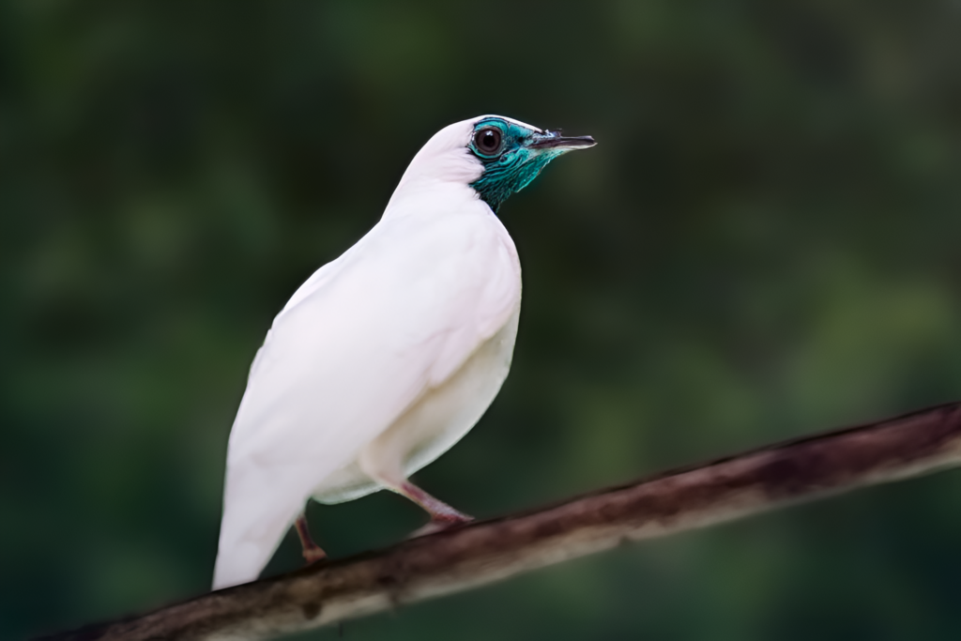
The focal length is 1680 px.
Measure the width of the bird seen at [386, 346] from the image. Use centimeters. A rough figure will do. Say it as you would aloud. Nine centimetres
